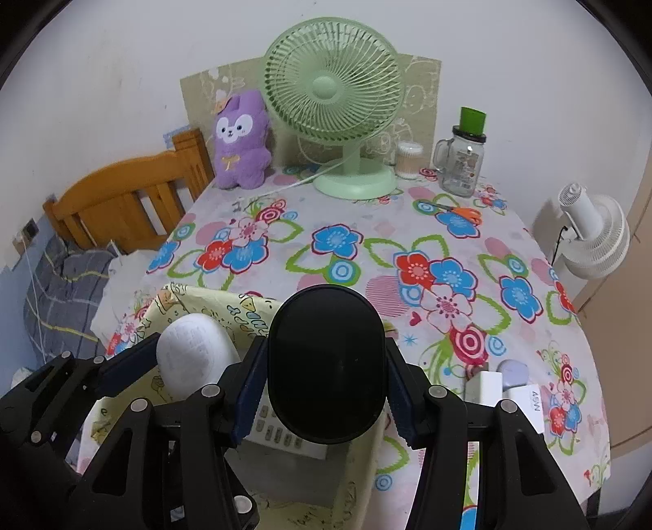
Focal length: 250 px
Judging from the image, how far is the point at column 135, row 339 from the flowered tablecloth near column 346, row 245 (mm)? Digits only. 293
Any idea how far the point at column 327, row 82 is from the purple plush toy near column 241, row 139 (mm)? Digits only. 247
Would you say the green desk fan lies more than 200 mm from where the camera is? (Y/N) Y
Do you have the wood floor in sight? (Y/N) N
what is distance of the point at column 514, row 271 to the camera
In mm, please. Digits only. 307
